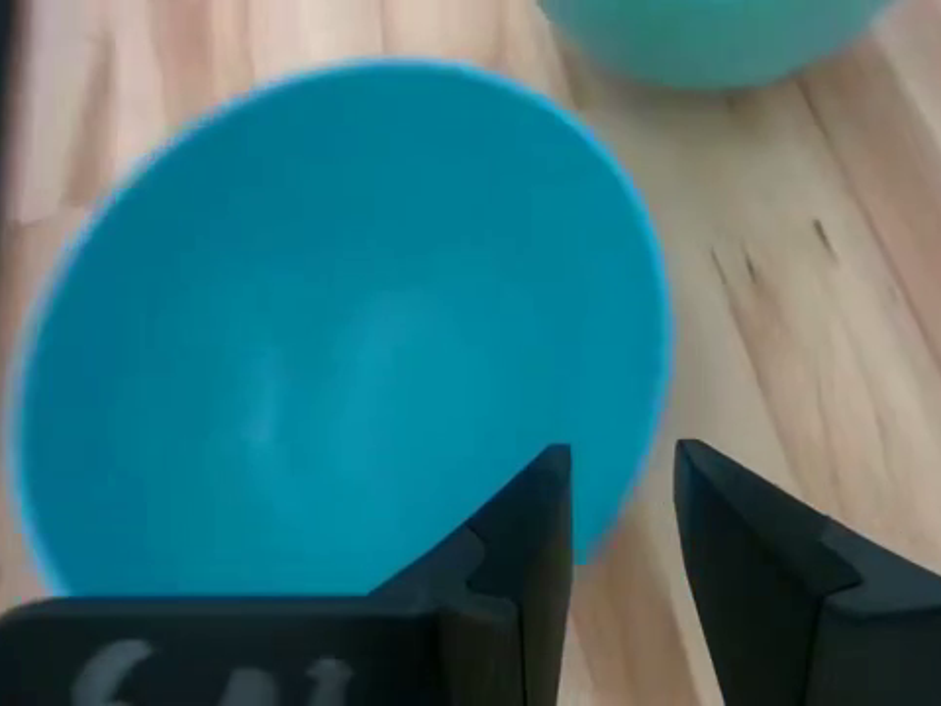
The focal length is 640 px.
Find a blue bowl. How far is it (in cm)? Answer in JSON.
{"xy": [355, 306], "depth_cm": 19.9}
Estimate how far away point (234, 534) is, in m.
0.17
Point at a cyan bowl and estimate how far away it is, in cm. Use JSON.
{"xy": [675, 42], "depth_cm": 18.1}
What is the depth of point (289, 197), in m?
0.18
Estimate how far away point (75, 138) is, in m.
0.27
